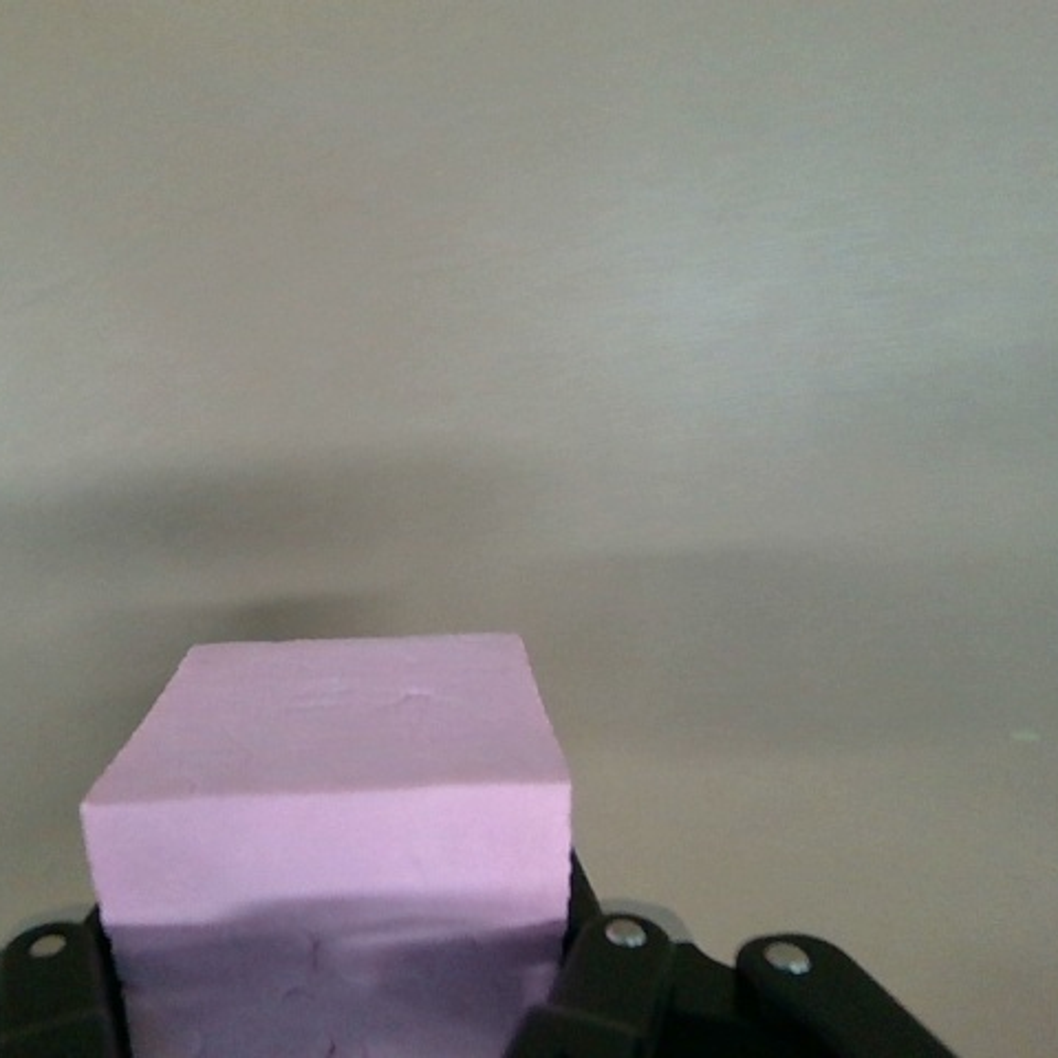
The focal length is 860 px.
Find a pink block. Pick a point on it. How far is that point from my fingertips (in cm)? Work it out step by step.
Where the fingertips would meet: pixel (361, 843), depth ≈ 16.4 cm
Pink block: pixel (327, 832), depth ≈ 10.9 cm
Forward = object depth - fingertip depth = 10.9 - 16.4 = -5.5 cm
Right of the fingertips ≈ -0.1 cm
Down from the fingertips ≈ -2.2 cm
Distance = √(forward² + right² + down²) = √((-5.5)² + (-0.1)² + (-2.2)²) = 5.9 cm
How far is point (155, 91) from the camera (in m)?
0.267
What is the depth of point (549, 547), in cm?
28.0
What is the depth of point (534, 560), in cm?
28.1
